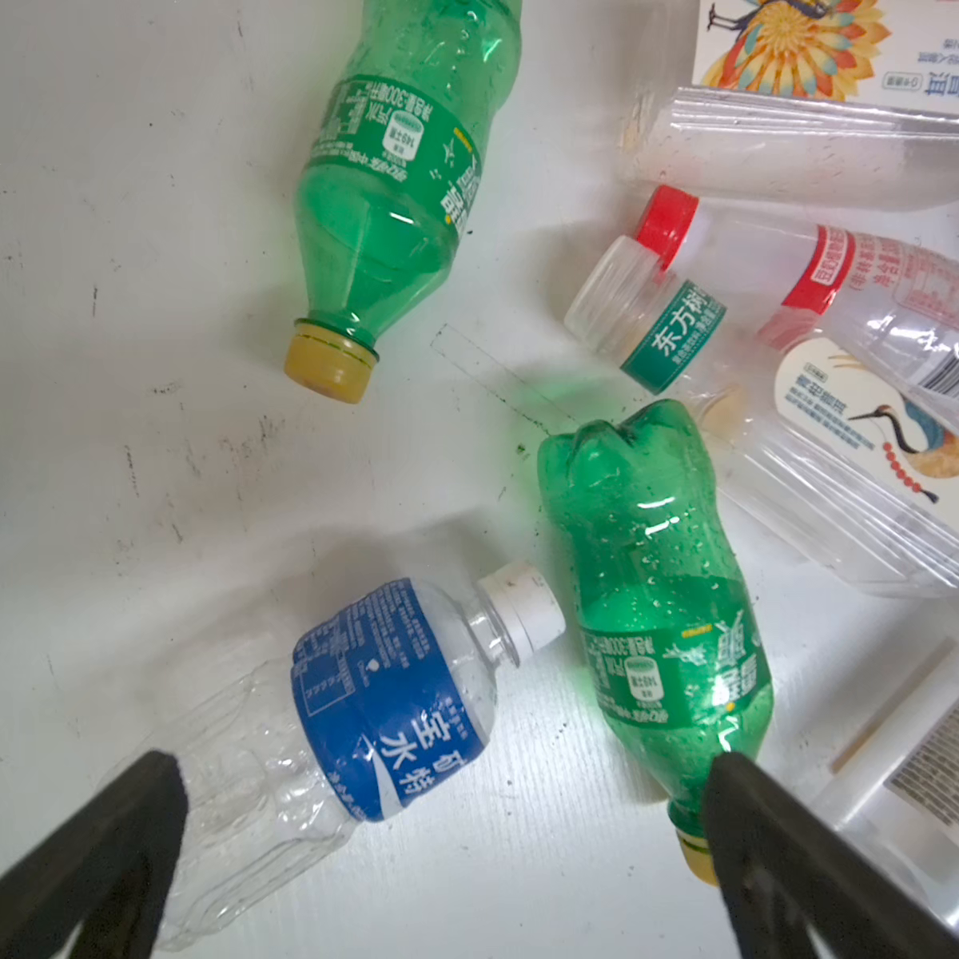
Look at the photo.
For a person standing where the camera is and facing the same way, which hand, left or right, is nearer to the yellow cap at pixel x=332, y=361? left
In a left-right mirrored copy of the photo, which side of the white cap at pixel x=519, y=594 is the yellow cap at pixel x=332, y=361 on, left or right? right
